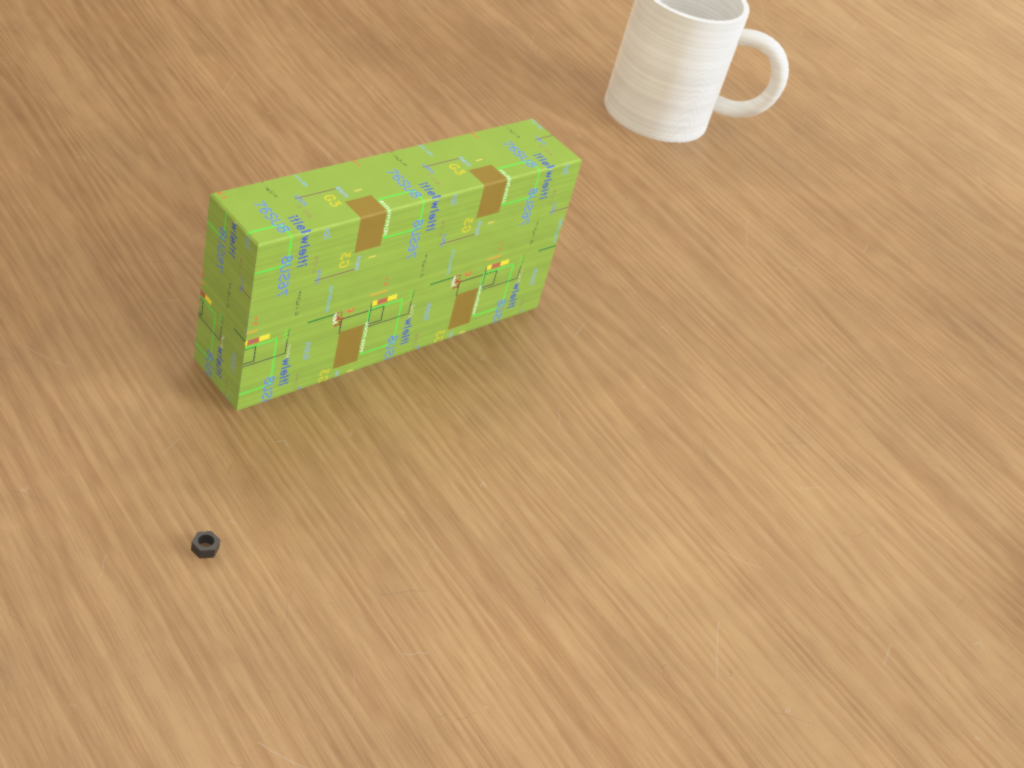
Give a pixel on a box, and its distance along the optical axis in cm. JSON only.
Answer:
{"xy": [377, 257], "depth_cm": 58.3}

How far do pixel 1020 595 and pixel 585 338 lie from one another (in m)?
0.237

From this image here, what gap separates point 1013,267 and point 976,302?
59 millimetres

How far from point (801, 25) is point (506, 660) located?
667mm

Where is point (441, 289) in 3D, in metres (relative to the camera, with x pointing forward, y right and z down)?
(0.628, -0.033, -0.044)

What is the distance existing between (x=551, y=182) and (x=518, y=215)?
0.85 inches

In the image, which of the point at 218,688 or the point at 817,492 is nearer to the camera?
the point at 218,688

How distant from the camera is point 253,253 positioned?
0.536 metres

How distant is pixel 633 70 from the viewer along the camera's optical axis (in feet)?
2.726

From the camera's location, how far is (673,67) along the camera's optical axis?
81.6cm

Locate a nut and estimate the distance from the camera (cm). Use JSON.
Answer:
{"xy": [208, 539], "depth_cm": 53.1}

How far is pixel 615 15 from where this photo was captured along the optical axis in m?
0.967

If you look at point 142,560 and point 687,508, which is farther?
point 687,508

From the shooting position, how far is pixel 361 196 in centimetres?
57.1

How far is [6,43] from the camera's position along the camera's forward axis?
76.3cm

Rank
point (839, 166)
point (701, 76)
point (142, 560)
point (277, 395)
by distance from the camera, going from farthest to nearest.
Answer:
1. point (839, 166)
2. point (701, 76)
3. point (277, 395)
4. point (142, 560)

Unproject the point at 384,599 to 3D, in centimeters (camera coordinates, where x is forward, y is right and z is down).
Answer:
(53.2, -5.0, 8.5)

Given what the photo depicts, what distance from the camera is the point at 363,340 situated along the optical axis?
0.615 m

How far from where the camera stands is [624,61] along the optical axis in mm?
837
